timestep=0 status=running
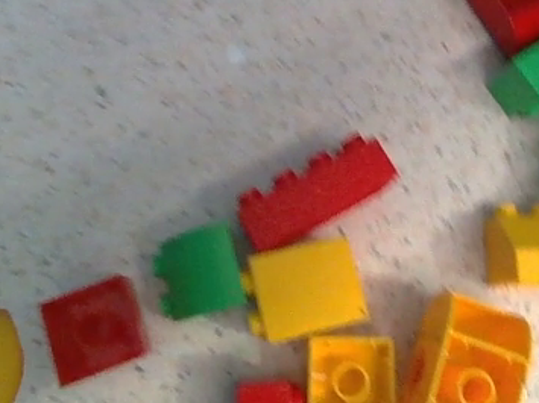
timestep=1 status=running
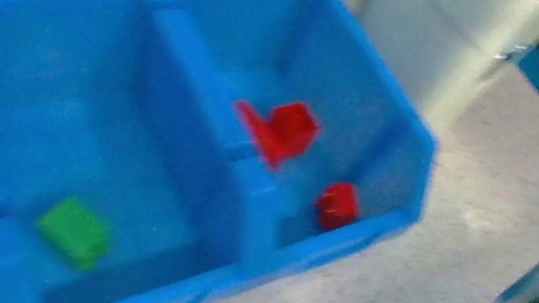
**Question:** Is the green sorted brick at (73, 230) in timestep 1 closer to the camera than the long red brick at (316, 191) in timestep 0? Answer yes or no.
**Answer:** no

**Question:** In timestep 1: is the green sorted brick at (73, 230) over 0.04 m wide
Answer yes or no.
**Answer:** yes

